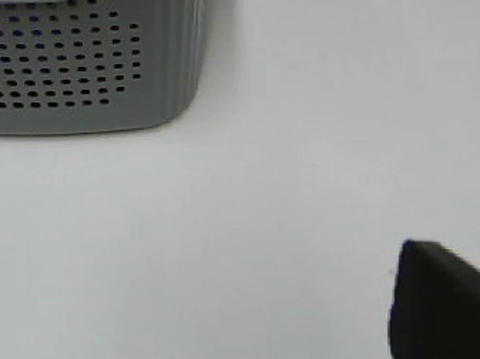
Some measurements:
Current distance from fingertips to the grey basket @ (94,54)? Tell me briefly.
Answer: Distance from the fingertips to the grey basket: 281 millimetres.
